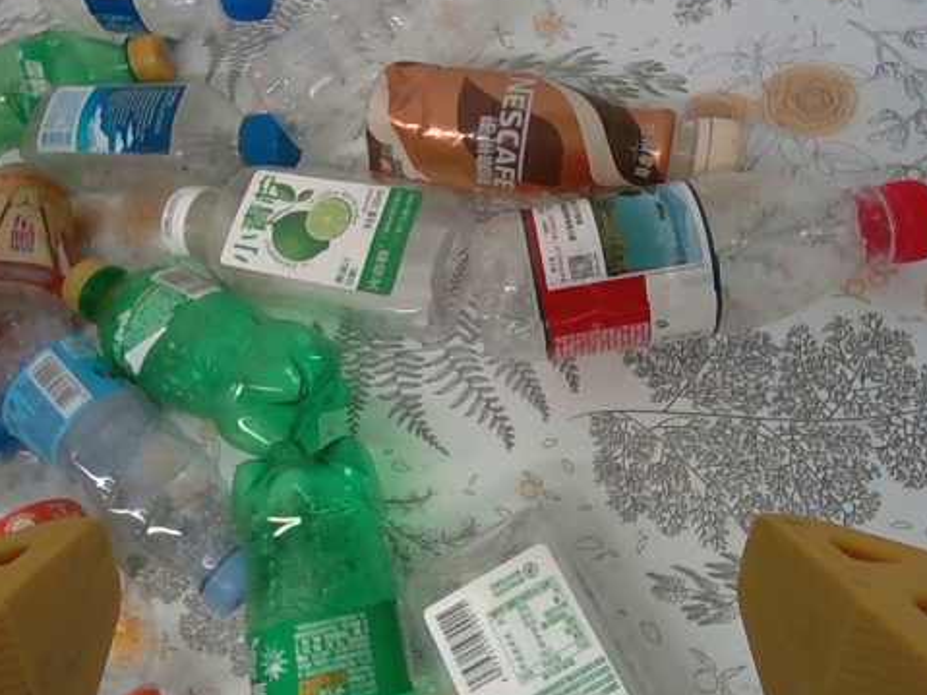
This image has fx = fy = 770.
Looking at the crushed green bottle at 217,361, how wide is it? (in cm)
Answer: 5.7
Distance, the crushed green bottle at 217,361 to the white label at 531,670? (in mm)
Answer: 174
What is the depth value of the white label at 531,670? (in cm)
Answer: 25.9
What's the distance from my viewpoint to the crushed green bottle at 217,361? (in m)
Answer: 0.328
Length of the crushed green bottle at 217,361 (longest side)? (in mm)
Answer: 159
